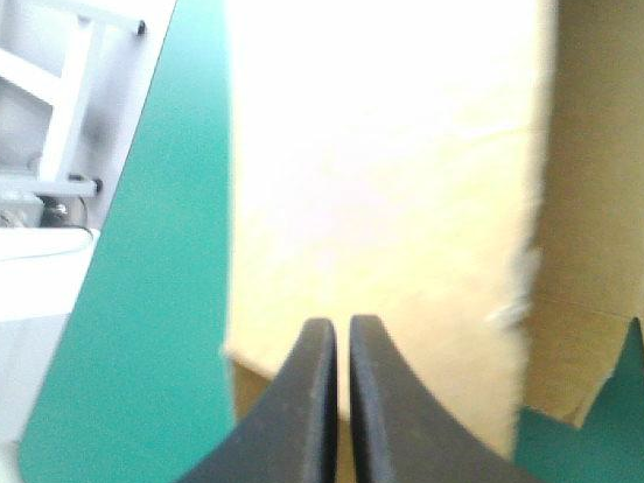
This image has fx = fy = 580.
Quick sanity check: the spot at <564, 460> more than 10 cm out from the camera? yep
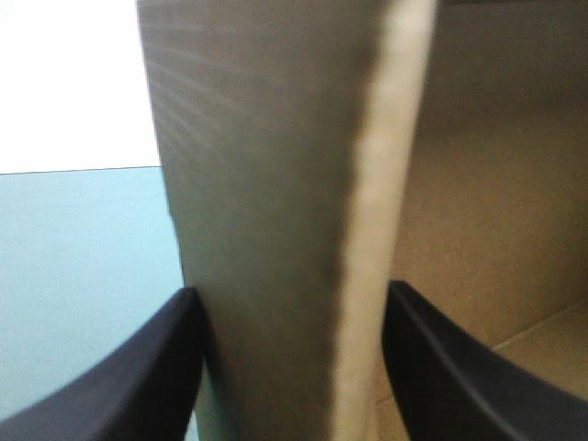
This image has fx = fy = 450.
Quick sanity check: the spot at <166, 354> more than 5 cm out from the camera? yep
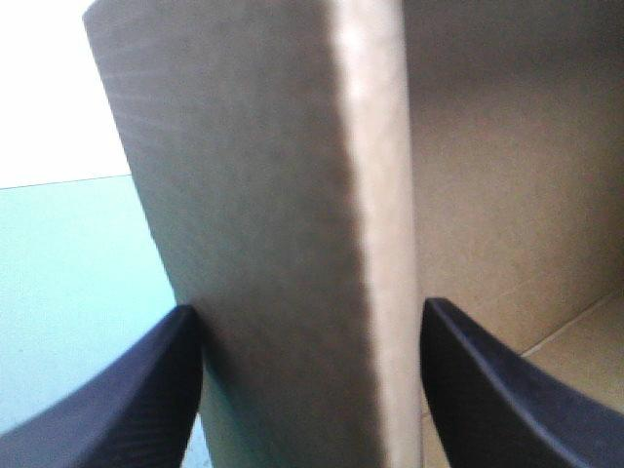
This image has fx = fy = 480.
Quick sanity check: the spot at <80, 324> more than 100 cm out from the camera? nope
